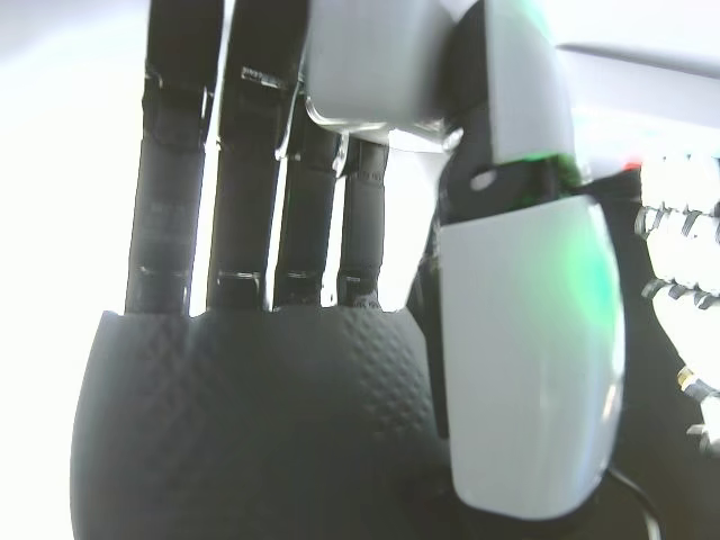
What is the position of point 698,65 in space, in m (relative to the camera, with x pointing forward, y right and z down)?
(0.169, 0.172, -0.115)

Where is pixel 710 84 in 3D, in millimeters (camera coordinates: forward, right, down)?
(170, 180, -106)

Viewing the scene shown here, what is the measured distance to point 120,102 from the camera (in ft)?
0.953

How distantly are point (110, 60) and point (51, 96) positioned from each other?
55 millimetres

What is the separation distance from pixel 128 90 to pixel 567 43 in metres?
0.327

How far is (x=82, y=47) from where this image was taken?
265mm

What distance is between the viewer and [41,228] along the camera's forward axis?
0.944 feet

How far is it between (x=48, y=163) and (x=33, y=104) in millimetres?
45

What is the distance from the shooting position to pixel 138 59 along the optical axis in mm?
284

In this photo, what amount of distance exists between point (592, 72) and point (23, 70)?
0.390 metres

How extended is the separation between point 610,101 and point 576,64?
2.8cm

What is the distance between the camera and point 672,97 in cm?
17.7

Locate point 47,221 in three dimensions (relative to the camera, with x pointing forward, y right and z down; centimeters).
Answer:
(28.9, -26.6, -5.8)

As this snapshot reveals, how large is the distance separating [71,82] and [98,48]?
35 millimetres

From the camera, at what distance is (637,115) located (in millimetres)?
183

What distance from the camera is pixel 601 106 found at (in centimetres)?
18.8

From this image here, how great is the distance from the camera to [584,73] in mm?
191

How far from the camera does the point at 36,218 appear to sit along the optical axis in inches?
11.17

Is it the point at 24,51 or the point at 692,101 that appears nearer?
the point at 692,101
